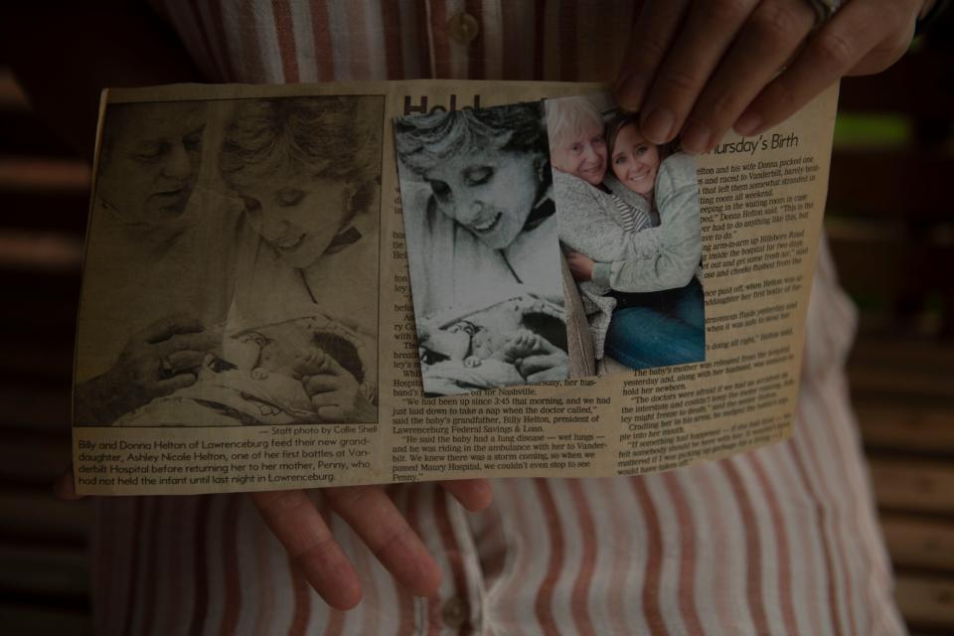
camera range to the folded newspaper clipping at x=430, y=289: 445 millimeters.
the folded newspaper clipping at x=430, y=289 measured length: 255 millimeters.
